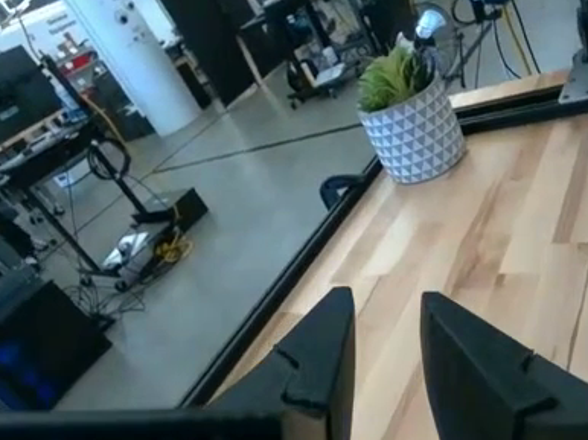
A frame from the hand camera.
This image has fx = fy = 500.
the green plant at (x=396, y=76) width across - 0.101m
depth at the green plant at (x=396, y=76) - 0.697m
